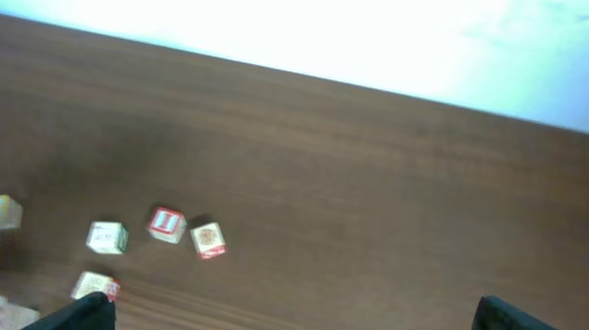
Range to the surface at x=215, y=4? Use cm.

55.2 cm

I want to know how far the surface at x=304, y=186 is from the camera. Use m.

0.518 m

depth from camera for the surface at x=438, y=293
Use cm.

45.4 cm

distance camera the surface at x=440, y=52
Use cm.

55.0 cm

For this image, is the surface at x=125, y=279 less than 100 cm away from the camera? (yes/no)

yes

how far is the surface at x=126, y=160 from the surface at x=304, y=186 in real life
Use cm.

25.0 cm

